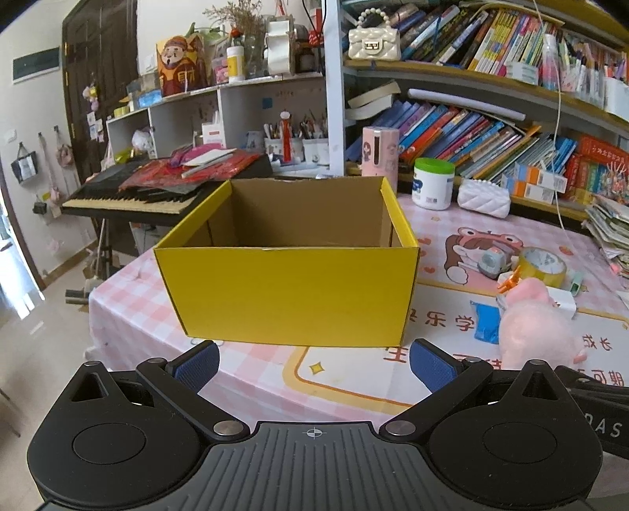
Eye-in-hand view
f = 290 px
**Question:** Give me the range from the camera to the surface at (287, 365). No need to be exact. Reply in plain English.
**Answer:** About 0.29 meters.

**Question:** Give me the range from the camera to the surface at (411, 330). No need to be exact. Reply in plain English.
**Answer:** About 0.32 meters.

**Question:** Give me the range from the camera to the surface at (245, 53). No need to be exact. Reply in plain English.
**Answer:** About 0.75 meters.

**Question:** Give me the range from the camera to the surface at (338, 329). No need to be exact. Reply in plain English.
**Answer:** About 0.29 meters.

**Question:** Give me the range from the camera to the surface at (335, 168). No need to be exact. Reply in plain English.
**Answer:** About 0.75 meters.

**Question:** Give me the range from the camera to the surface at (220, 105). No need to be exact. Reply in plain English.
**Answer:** About 0.84 meters.

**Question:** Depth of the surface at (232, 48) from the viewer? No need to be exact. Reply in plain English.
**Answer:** The surface at (232, 48) sits about 0.71 meters away.

